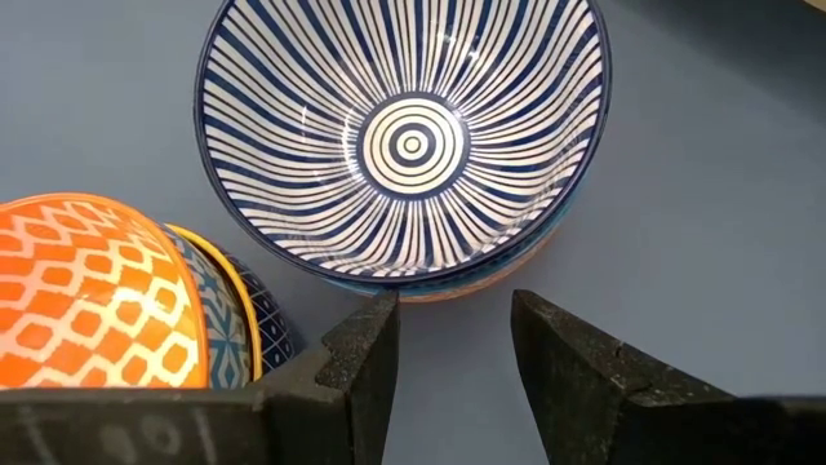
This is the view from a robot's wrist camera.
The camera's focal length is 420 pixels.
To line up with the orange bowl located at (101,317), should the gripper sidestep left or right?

left

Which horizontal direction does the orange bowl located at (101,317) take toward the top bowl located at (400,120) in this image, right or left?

right

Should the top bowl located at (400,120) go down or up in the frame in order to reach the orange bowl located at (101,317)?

down

